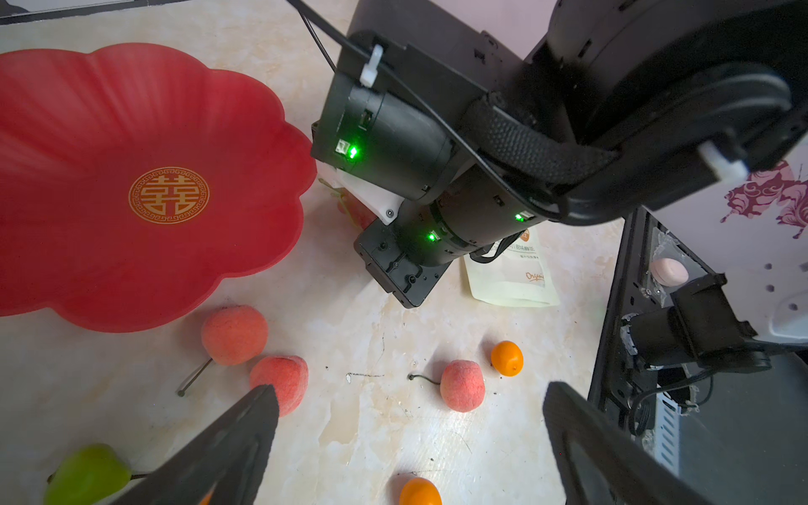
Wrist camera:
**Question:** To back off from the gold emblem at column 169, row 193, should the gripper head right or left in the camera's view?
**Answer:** right

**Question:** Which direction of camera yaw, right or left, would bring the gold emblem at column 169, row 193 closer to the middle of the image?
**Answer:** left

